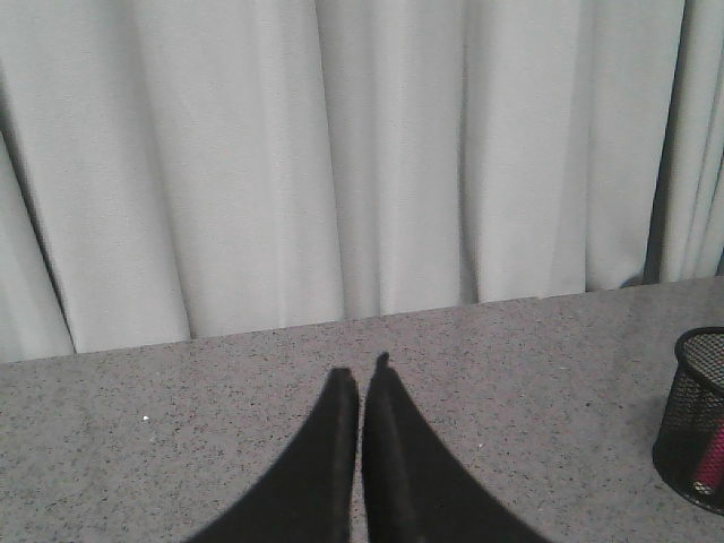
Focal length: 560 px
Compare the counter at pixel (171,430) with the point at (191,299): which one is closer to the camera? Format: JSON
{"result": "counter at pixel (171,430)"}

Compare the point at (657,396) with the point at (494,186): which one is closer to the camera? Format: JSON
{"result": "point at (657,396)"}

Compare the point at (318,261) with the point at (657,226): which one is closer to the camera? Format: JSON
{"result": "point at (318,261)"}

